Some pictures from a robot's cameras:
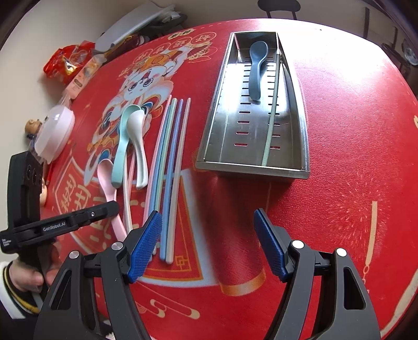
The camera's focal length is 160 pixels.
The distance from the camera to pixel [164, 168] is 0.200 m.
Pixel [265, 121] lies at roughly 0.178 m from the camera.
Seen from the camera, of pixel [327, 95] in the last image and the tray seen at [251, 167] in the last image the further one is pixel [327, 95] in the last image.
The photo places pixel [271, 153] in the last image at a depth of 0.163 m.
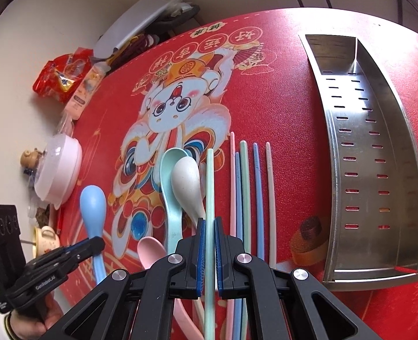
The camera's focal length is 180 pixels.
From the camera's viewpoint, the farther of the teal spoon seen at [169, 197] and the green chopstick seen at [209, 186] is the teal spoon.
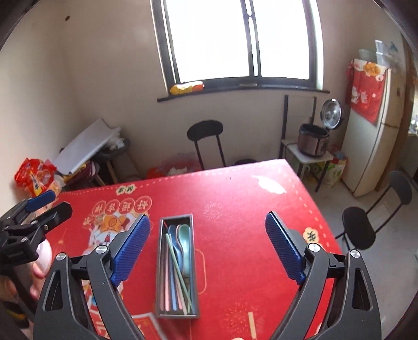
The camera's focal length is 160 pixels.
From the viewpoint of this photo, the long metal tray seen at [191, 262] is 0.340 m away.
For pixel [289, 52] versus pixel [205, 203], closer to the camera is pixel [205, 203].
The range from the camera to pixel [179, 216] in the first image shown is 0.174 m.
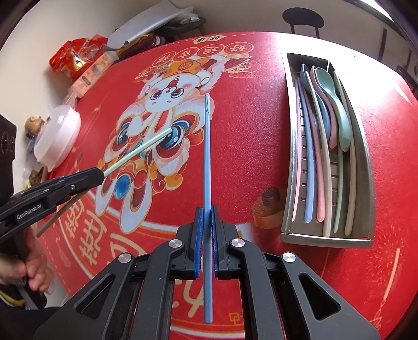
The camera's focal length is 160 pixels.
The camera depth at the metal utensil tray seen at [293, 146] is 0.129 m.
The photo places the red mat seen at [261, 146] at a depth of 0.183 m.
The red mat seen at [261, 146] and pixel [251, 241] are 0.108 m apart.
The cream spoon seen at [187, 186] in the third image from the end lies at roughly 0.177 m from the camera.
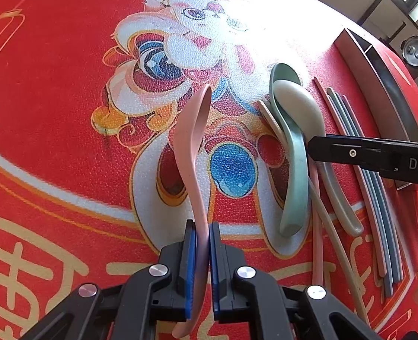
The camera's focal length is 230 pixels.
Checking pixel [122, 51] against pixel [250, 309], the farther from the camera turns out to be pixel [122, 51].
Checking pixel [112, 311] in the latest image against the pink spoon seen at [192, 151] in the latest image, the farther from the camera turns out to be the pink spoon seen at [192, 151] in the latest image.
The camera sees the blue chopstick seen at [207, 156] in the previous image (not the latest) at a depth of 0.140 m.
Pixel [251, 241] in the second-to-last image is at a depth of 0.146 m.
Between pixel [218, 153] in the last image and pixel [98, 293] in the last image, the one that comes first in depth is pixel [98, 293] in the last image.
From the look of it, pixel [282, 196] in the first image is 0.146 m from the camera.
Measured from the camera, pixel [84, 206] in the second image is 0.175 m away.
